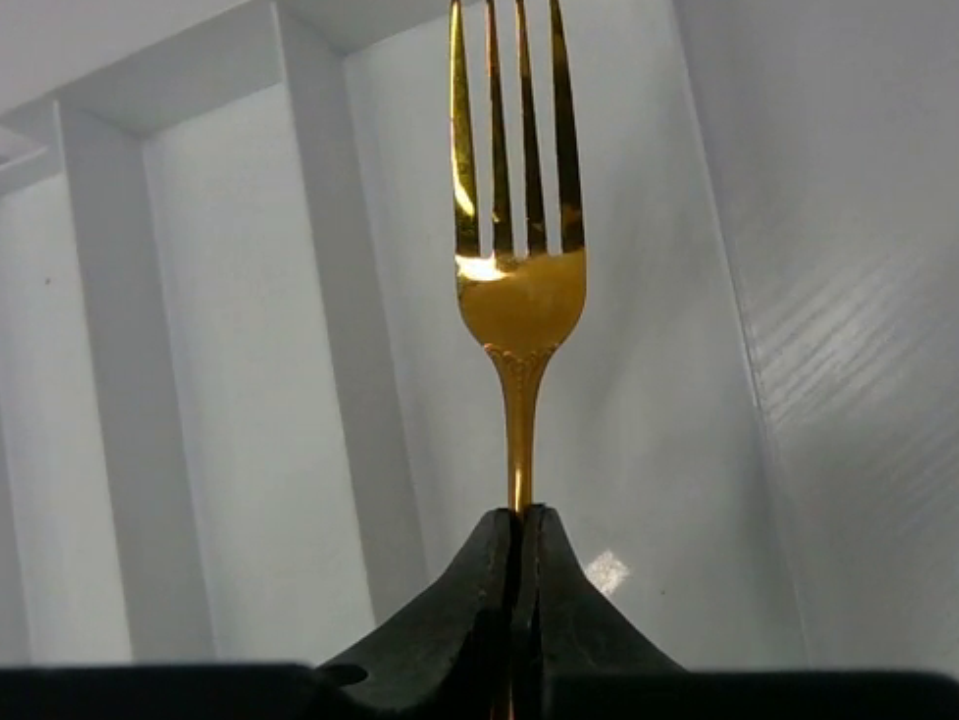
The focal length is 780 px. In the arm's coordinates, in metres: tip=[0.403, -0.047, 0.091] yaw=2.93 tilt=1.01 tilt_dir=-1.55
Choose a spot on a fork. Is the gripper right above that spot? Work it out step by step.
Fork: at (522, 303)
Spot straight below the gripper: (613, 519)
Offset right in the picture ≈ 0.002 m
Offset up in the picture ≈ 0.043 m
Picture right, in the arm's axes = (cos(yaw), sin(yaw)) = (cos(2.93), sin(2.93)) = (-0.978, 0.210)
Picture up, in the arm's axes = (-sin(yaw), cos(yaw)) = (-0.210, -0.978)
Move = offset right * picture right + offset up * picture up = 0.002 * (-0.978, 0.210) + 0.043 * (-0.210, -0.978) = (-0.011, -0.042) m
Target = tip + move = (0.403, -0.047) + (-0.011, -0.042) = (0.392, -0.089) m
Length of the move = sqrt((-0.011)^2 + (-0.042)^2) = 0.043 m
Lined up (within 0.02 m)? 0.043 >= 0.02, so no
